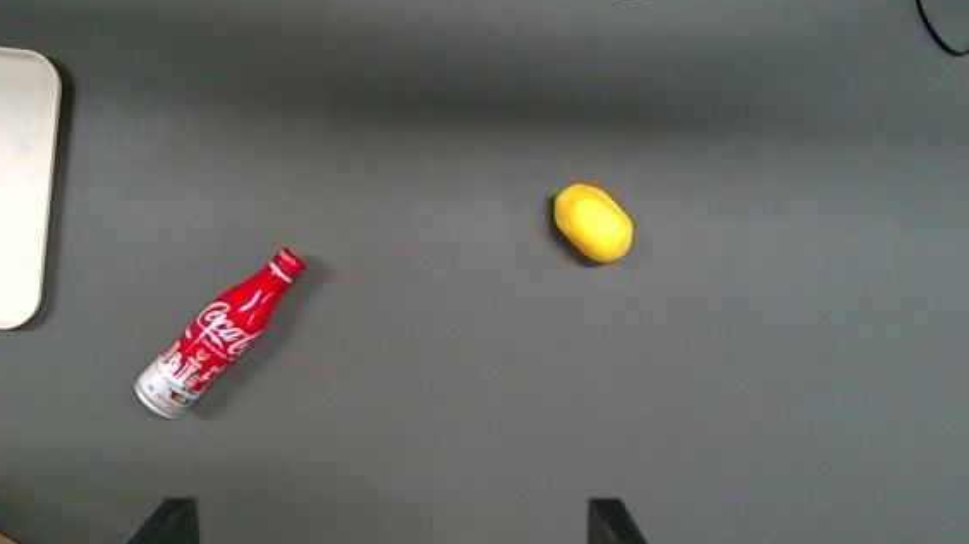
Query: If the red bottle at (219,335) slid sideways at a constant speed, which way, right or left, would get it out of the photo sooner?
Result: Left.
Query: If the image were flipped top to bottom before planning, on which side, right or left, would the red bottle at (219,335) appear?
Result: Left.
